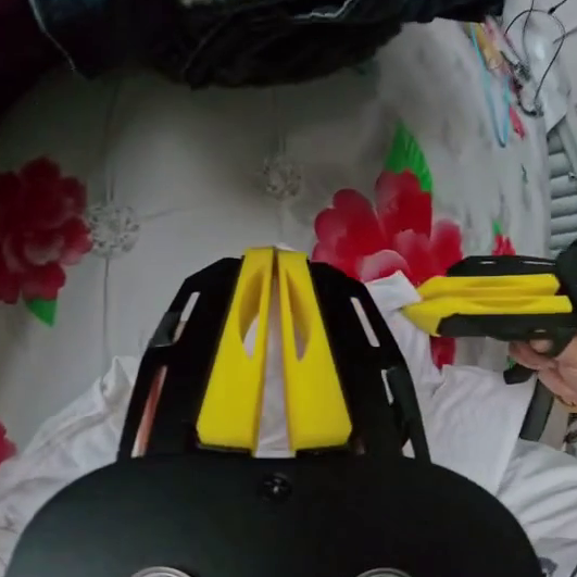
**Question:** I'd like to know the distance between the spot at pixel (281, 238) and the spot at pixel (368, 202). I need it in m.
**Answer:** 0.099

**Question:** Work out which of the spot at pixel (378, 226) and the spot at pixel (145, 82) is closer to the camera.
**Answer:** spot at pixel (145, 82)

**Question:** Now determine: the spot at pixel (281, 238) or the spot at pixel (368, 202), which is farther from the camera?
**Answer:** spot at pixel (368, 202)

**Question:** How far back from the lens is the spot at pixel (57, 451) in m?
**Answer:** 0.139

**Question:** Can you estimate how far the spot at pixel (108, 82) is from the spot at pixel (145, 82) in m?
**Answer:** 0.028

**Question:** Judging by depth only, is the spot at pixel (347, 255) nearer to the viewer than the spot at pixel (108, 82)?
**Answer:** nope

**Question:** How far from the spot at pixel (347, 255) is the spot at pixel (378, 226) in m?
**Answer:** 0.050

